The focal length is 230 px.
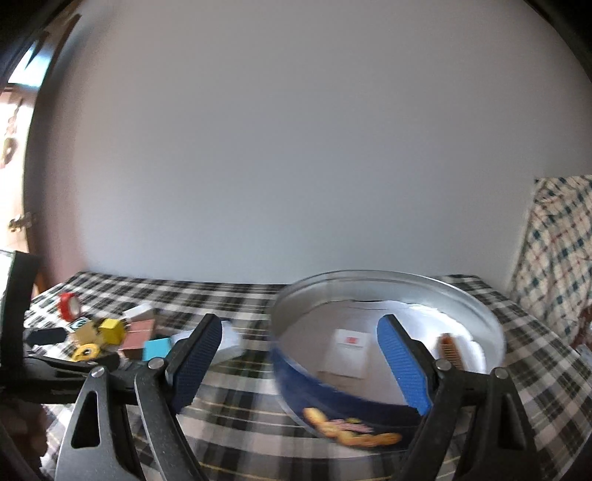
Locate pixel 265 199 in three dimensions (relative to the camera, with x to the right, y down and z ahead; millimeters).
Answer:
(-60, -103, 417)

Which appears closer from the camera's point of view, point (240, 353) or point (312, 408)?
point (312, 408)

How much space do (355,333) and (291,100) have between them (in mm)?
410

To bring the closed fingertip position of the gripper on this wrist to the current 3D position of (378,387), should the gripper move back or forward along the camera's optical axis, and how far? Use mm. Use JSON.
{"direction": "forward", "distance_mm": 63}

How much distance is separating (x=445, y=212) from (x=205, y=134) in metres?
0.523

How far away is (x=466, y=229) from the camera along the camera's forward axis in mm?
416

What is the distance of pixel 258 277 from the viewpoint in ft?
1.506

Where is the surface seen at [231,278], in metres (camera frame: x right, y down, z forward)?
(-0.138, 0.048, 0.461)

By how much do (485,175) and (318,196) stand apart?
0.413 metres

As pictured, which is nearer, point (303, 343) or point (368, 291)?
point (303, 343)

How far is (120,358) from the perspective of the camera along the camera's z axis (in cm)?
20.6

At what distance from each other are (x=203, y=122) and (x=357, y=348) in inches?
18.80

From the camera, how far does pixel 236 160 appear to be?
1.303 ft

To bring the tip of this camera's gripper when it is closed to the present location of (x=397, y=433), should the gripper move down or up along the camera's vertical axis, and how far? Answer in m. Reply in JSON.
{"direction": "down", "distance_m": 0.085}

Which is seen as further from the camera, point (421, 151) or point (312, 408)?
point (421, 151)

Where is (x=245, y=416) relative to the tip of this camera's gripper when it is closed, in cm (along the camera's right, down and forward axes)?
(-4.8, 10.9, 3.5)

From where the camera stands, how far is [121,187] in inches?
16.41

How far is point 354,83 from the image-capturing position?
339 mm

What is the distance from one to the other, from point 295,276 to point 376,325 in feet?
0.668

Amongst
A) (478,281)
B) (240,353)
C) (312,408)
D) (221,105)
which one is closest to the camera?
(312,408)

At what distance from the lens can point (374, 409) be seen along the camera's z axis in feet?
0.367

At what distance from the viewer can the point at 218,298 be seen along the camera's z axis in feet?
1.291

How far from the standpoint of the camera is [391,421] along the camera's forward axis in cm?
10.8

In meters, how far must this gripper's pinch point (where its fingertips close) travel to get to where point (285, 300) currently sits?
0.158

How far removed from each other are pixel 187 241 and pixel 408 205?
1.514ft

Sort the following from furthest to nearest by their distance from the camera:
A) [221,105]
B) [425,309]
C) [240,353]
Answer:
[221,105], [425,309], [240,353]

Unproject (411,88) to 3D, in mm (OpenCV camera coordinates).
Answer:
(235, -343, 330)
